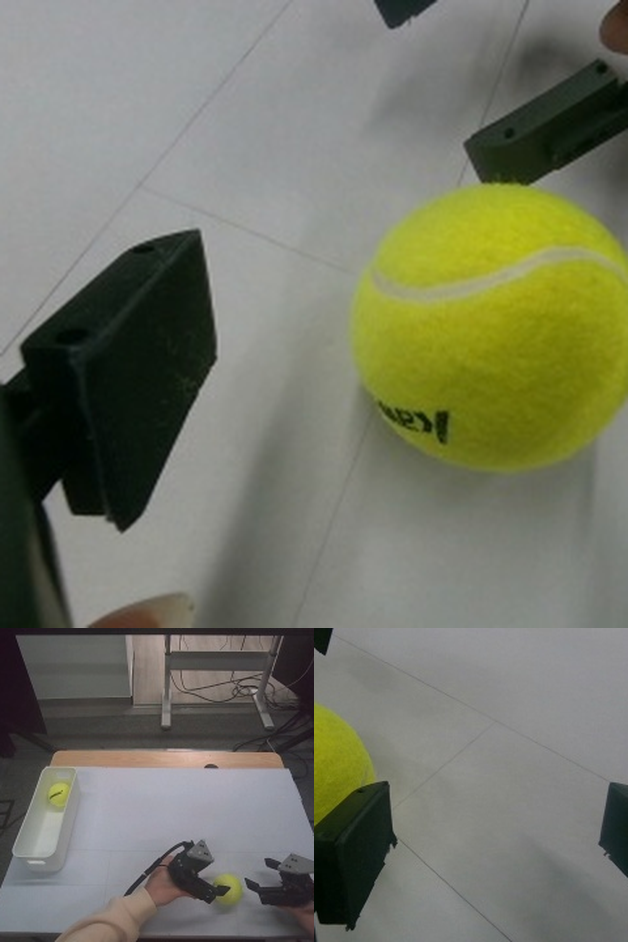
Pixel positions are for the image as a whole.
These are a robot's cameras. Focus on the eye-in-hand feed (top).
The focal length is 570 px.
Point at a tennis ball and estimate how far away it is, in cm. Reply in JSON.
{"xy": [501, 325], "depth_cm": 10.4}
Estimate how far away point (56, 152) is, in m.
0.174
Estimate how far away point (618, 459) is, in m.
0.165
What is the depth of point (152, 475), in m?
0.081
